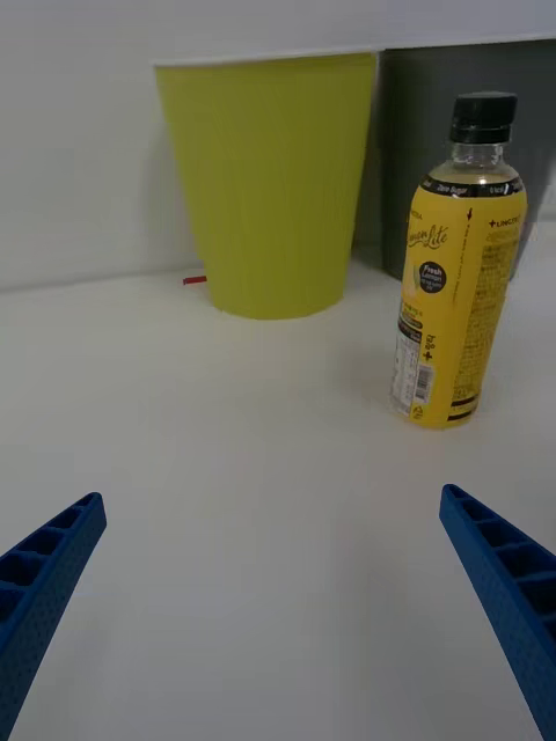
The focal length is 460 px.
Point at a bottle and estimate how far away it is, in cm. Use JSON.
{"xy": [463, 229], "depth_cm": 24.3}
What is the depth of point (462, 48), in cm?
36.3
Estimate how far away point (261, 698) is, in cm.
18.6
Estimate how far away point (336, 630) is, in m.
0.208
